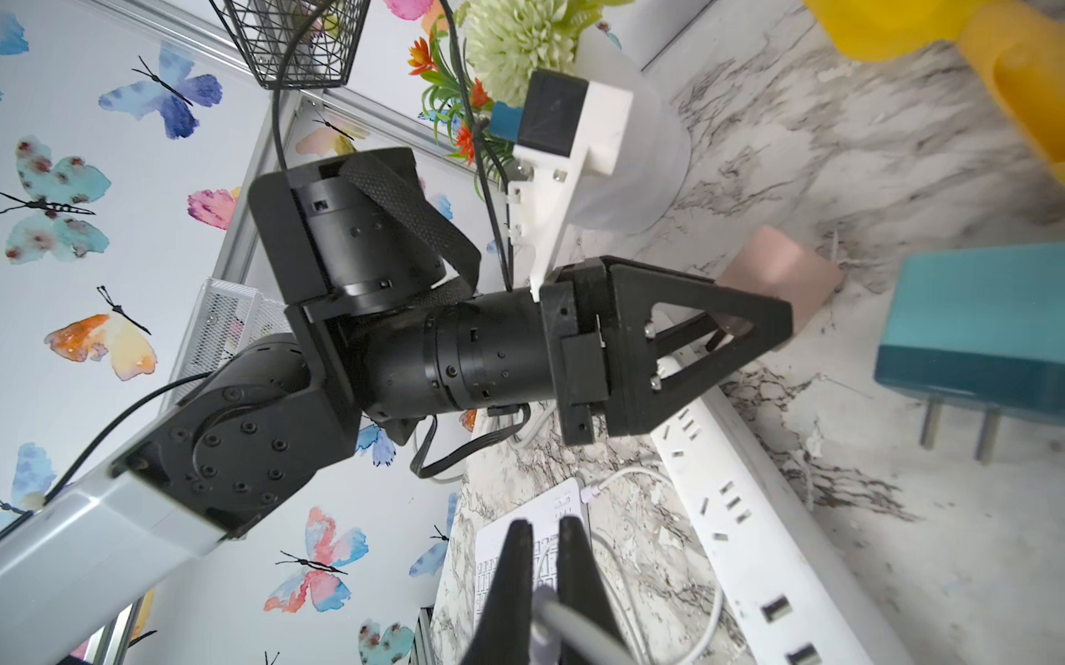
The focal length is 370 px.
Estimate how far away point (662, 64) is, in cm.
35.8
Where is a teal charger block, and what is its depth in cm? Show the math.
Pixel: (974, 336)
Edge pixels: (969, 250), (969, 407)
Size in the image = 407 - 250 = 157 px
Physical size ≈ 4.7 cm
Distance = focal length · physical size / size in the image = 370 · 4.7 / 157 = 11.1 cm
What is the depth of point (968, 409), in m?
0.124
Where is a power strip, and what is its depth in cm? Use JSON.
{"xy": [807, 617], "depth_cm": 13.2}
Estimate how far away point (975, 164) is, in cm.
14.0
